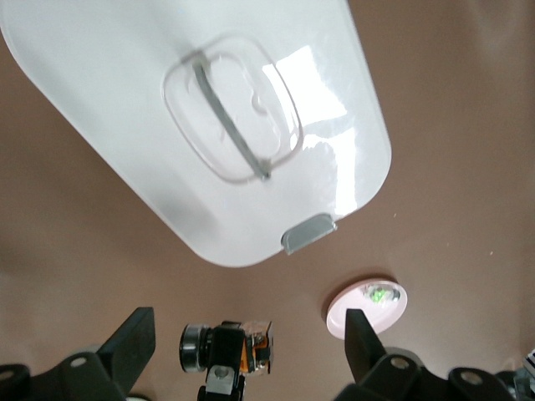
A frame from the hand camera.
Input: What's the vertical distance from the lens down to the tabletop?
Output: roughly 0.427 metres
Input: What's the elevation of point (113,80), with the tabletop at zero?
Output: roughly 0.145 metres
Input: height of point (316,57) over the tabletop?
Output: roughly 0.150 metres
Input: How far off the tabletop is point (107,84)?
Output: roughly 0.145 metres
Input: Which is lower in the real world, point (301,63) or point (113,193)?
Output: point (113,193)
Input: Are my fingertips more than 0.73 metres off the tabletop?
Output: no
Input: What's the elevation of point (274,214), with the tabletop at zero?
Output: roughly 0.152 metres
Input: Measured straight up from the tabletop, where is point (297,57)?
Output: roughly 0.149 metres
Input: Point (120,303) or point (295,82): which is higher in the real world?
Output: point (295,82)
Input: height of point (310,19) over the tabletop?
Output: roughly 0.151 metres
